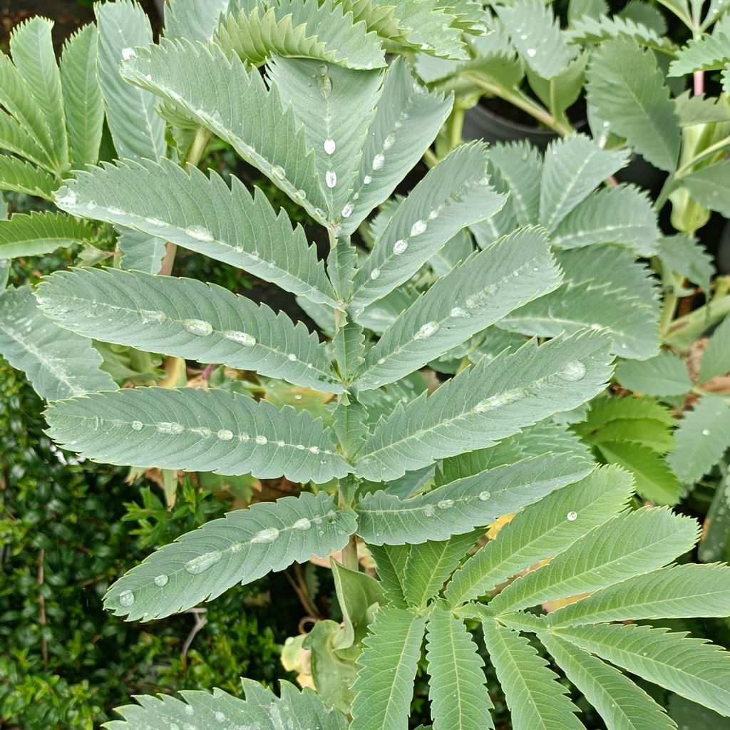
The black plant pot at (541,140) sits 0.883 meters from the camera.
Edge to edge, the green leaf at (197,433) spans 0.035 meters.
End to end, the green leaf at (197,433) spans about 0.133 meters.
